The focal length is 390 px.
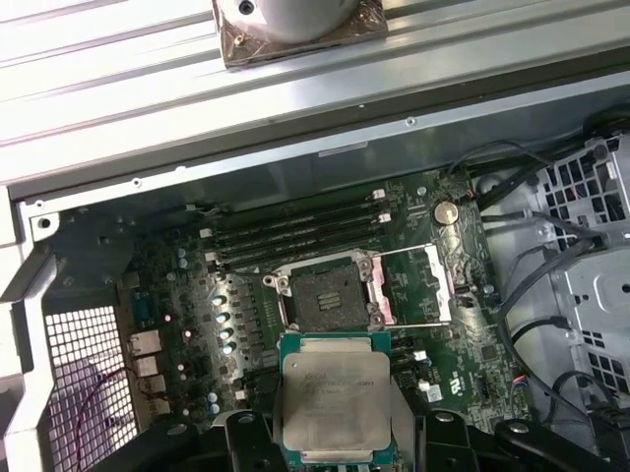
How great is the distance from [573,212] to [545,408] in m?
0.17

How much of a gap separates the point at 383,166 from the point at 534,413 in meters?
0.25

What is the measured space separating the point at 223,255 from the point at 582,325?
26.6 centimetres

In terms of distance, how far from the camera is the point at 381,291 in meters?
0.32

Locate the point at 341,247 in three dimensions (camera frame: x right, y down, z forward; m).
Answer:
(0.024, 0.006, 0.335)

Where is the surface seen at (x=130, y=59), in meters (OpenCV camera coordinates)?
(-0.180, -0.178, 0.381)

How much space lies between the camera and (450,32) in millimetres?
372

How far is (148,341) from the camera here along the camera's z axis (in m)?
0.30

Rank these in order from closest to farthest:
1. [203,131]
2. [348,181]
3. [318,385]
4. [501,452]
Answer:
[501,452]
[318,385]
[348,181]
[203,131]

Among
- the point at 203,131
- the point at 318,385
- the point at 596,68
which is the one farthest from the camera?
the point at 203,131

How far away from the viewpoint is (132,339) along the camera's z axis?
0.30 m

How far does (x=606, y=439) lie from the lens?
0.26 meters

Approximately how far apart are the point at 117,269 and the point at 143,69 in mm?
216

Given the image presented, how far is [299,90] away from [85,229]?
0.23 metres

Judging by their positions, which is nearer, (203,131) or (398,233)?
(398,233)

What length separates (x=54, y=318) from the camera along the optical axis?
23.3cm

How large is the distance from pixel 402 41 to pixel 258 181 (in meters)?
0.22

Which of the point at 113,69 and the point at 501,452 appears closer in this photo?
the point at 501,452

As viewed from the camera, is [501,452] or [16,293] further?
[16,293]

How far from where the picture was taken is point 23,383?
0.651 feet

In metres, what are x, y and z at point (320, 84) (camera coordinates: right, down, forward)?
(0.007, -0.149, 0.371)

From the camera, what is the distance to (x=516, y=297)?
0.29m

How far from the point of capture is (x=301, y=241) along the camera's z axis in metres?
0.34
